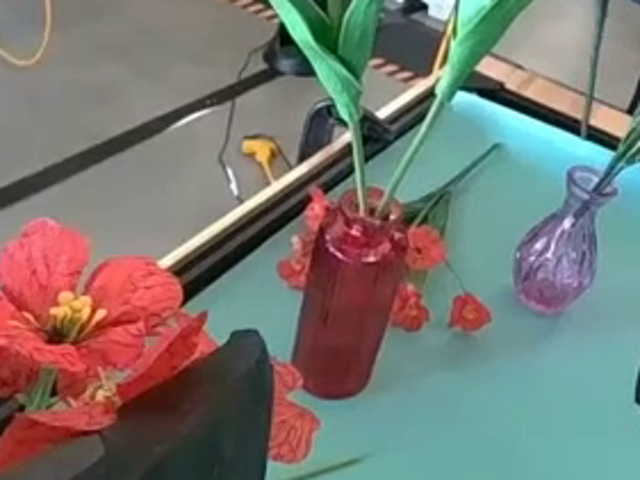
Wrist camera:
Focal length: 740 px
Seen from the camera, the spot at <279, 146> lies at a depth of 7 ft.
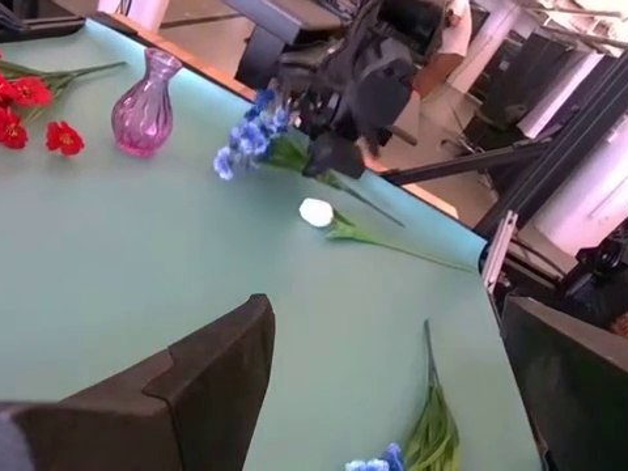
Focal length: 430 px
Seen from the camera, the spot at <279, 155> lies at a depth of 2 ft.
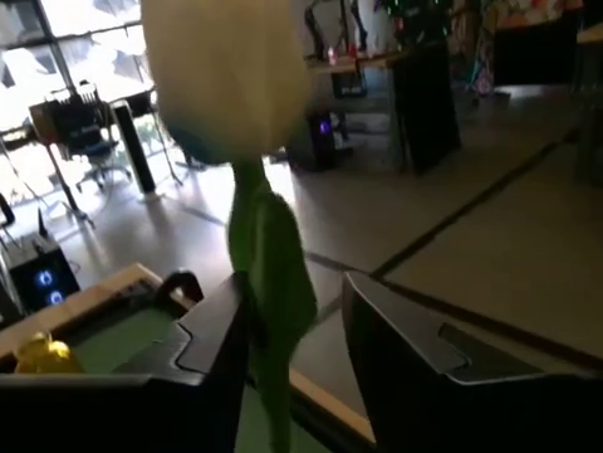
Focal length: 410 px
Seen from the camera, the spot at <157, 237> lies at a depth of 10 ft.
